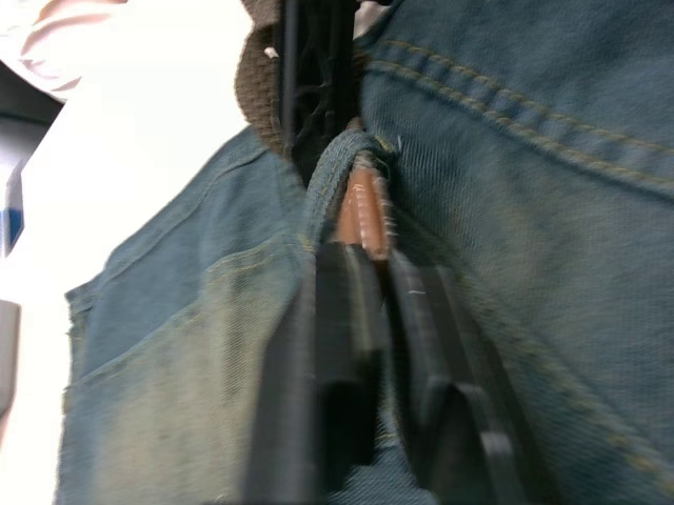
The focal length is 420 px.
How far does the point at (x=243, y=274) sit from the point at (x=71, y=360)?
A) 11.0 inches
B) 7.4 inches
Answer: B) 7.4 inches
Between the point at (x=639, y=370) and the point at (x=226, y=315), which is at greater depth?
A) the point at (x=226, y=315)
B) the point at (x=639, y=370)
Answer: A) the point at (x=226, y=315)
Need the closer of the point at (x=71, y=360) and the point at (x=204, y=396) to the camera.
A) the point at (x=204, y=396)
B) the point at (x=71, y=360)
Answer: A) the point at (x=204, y=396)
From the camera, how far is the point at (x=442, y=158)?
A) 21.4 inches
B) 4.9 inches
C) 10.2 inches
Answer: B) 4.9 inches
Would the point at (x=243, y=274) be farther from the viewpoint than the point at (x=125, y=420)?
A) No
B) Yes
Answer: A) No
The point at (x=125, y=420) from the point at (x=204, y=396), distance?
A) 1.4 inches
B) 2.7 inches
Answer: B) 2.7 inches
